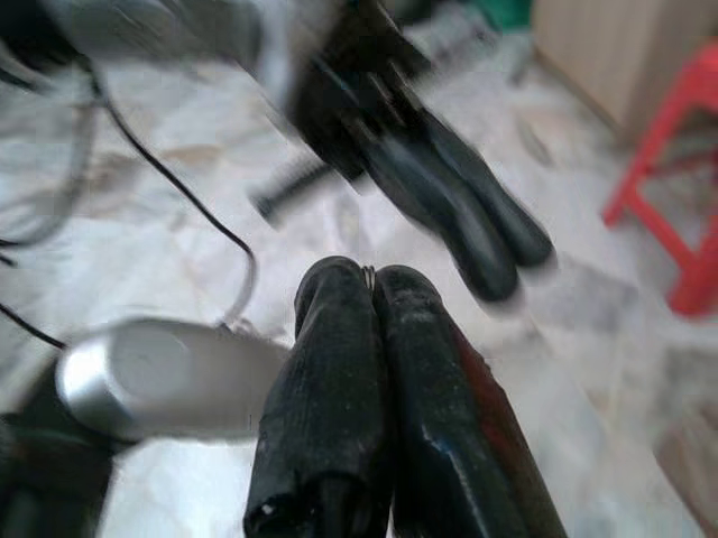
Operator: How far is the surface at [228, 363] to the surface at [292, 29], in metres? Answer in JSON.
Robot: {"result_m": 0.247}
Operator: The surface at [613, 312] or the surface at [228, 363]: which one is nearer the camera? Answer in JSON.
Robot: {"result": "surface at [228, 363]"}
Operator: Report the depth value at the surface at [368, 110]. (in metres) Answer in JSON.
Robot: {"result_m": 0.164}
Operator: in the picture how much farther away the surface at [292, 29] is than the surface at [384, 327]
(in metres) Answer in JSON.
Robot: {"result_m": 0.081}
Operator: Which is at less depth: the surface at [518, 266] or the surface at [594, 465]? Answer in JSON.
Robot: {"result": "surface at [518, 266]"}
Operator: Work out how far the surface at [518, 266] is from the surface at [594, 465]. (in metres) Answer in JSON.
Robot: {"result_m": 0.851}
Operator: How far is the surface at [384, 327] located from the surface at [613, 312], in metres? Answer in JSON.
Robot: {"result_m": 1.084}
